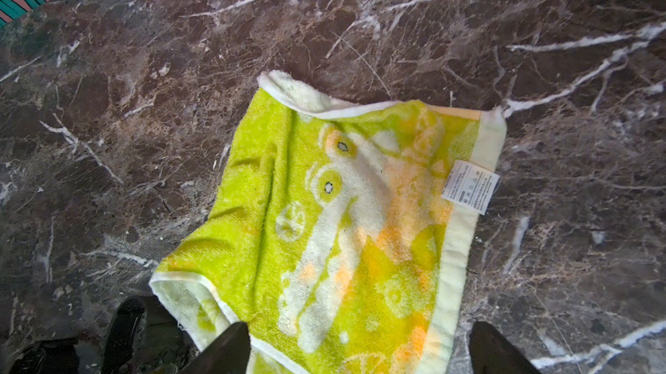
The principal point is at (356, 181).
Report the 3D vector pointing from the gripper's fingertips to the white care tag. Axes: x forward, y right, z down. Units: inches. (4.1, 3.5, -2.1)
